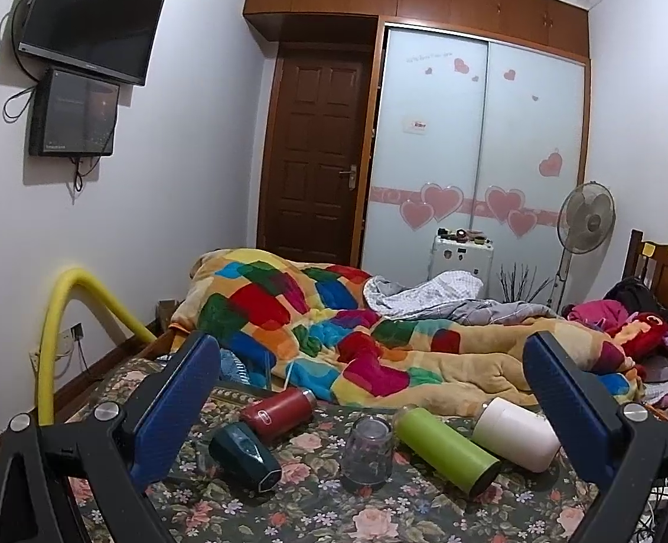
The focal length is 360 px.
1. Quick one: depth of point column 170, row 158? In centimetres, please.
178.8 cm
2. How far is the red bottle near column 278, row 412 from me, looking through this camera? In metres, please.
0.520 m
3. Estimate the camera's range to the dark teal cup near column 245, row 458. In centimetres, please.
41.5 cm
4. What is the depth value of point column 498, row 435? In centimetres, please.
45.9 cm
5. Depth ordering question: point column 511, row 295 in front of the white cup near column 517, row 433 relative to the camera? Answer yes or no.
no
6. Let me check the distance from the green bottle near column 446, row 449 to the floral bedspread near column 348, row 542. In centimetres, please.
18.9 cm
